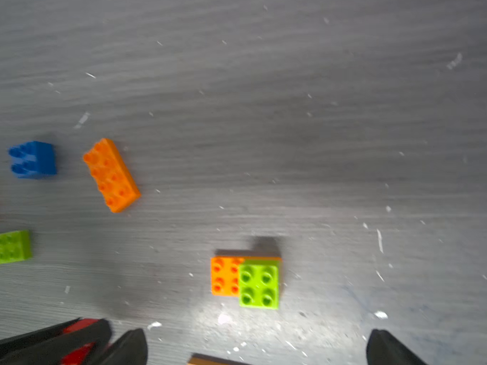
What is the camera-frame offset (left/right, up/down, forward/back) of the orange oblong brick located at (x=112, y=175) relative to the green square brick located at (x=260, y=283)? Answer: left by 0.145 metres, then up by 0.084 metres, then forward by 0.047 metres
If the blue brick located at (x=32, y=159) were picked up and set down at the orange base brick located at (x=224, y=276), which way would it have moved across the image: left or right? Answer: right
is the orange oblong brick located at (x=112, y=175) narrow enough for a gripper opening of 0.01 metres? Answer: no
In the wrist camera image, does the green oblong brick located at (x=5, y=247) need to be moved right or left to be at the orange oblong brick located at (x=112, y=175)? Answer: right
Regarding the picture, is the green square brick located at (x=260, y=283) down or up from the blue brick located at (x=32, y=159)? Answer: down
